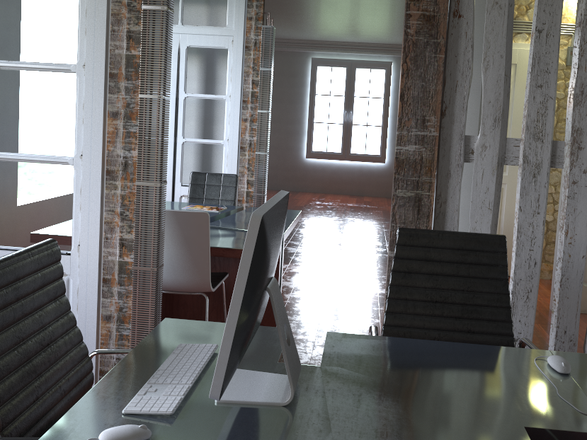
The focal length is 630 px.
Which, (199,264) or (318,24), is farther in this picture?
(318,24)

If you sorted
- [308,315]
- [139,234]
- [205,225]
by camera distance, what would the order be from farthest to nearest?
1. [308,315]
2. [205,225]
3. [139,234]

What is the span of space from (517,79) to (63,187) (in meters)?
4.51

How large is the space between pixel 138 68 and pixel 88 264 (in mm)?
951

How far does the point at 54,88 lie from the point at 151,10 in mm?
604

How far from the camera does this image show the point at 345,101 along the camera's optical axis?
12.1m

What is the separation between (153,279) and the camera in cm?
295

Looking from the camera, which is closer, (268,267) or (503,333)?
(268,267)

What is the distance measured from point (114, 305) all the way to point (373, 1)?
6.05m

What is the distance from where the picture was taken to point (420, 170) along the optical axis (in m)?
2.67

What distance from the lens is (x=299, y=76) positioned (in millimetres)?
12273

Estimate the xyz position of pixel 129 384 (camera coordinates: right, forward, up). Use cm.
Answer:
(-41, 162, -41)

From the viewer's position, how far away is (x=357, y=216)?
379 inches

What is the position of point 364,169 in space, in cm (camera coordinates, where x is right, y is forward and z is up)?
(141, 1241, 101)

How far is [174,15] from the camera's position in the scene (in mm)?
6233

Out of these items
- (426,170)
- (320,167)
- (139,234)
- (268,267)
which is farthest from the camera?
(320,167)

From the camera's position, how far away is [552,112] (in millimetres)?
2607

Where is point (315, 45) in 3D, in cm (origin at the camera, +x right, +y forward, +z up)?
(43, 1205, 341)

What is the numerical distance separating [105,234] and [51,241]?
43.8 inches

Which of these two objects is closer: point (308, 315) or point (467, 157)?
point (467, 157)

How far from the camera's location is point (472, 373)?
1788mm

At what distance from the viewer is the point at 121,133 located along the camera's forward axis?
9.47 feet

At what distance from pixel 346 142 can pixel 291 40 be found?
2271mm
